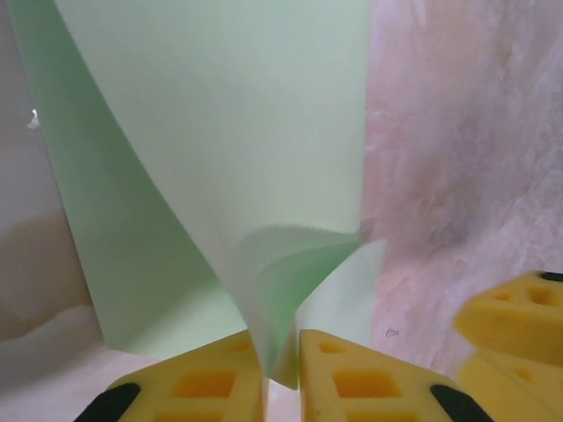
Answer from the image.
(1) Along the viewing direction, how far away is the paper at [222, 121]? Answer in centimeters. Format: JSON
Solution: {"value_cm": 9.5}
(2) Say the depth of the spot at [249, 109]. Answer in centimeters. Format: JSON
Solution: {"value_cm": 9.9}
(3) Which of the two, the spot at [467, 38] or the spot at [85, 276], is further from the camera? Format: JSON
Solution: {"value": "spot at [467, 38]"}
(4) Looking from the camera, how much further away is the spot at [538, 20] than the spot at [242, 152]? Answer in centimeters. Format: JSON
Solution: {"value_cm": 10.0}
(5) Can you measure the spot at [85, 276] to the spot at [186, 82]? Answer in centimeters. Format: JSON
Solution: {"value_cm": 5.0}
